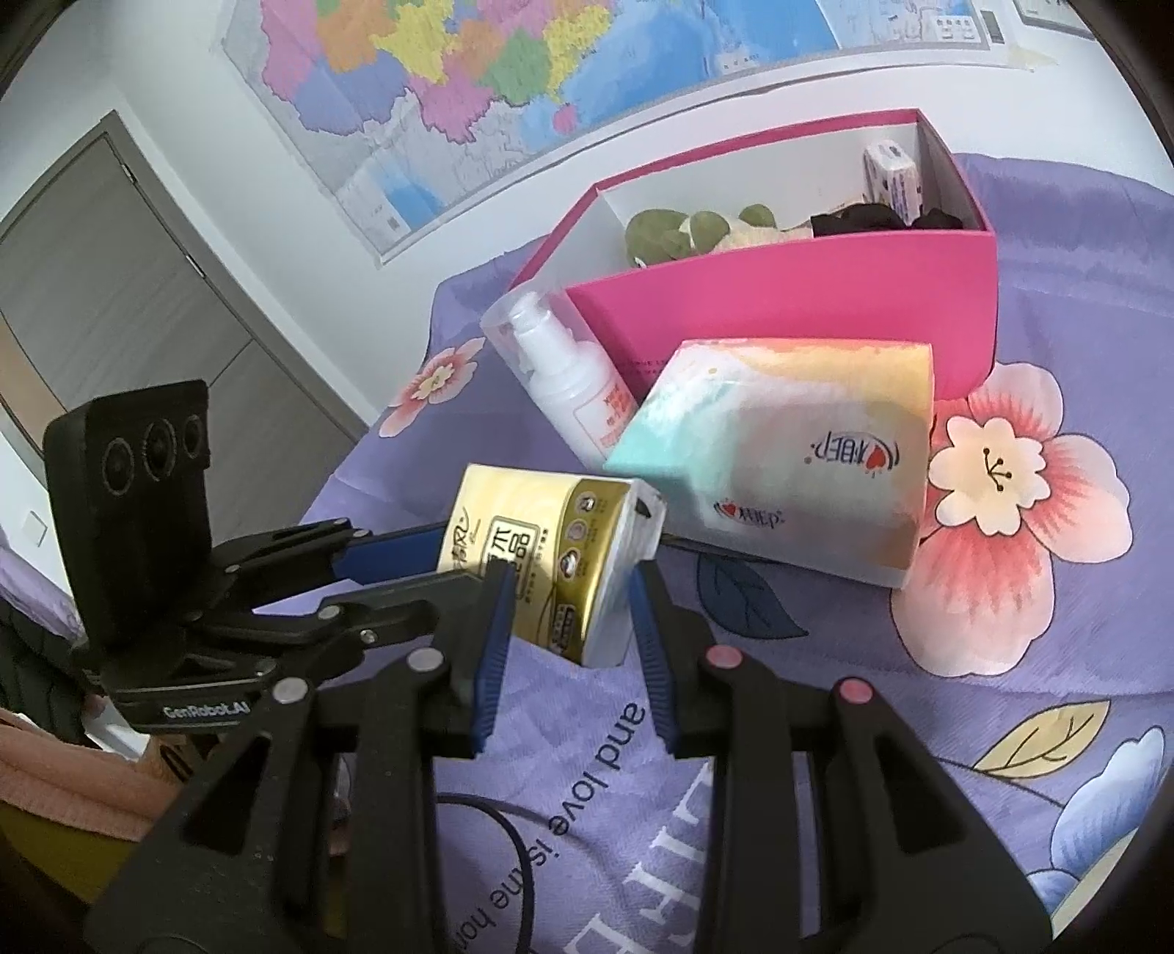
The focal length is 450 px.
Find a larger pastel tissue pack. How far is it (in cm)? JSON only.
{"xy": [793, 456], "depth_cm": 13.6}
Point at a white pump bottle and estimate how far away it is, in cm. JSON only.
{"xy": [573, 382], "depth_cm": 21.1}
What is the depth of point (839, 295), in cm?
15.3
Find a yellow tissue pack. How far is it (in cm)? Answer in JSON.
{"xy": [544, 544], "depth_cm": 12.6}
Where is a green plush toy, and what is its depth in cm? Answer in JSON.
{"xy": [661, 232], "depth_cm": 30.8}
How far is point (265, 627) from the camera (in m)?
0.102
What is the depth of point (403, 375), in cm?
110.3
